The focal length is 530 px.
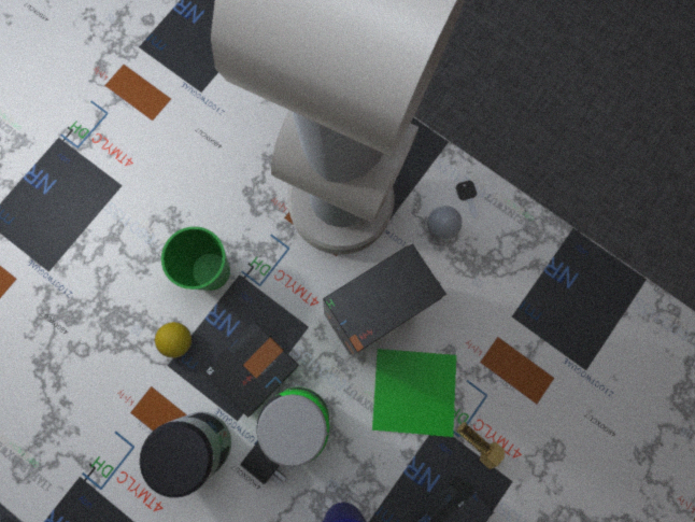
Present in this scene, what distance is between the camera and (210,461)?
515 millimetres

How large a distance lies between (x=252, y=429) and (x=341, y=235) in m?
0.259

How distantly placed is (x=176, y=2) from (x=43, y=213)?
0.340 meters

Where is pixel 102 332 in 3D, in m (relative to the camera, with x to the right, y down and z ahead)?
(-0.305, 0.088, 0.641)

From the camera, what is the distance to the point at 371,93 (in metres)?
0.264

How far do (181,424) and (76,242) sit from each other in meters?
0.295

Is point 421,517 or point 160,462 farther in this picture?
point 421,517

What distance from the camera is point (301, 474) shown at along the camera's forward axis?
0.618m

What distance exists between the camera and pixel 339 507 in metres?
0.582

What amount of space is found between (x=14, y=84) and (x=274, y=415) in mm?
572

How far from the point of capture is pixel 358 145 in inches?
15.07

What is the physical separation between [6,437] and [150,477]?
0.782 ft

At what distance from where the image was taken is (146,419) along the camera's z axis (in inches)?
24.53

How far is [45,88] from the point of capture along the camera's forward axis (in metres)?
0.699

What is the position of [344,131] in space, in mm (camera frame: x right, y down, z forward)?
(-2, -73, 302)

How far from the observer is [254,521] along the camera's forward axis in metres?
0.606

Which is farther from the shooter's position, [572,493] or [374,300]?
[572,493]

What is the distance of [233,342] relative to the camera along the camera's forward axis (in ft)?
2.029

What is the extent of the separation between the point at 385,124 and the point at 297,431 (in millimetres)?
344

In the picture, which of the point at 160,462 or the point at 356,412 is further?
the point at 356,412

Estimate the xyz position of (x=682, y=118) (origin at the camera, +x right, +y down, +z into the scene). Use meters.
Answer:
(0.871, -0.369, 1.414)
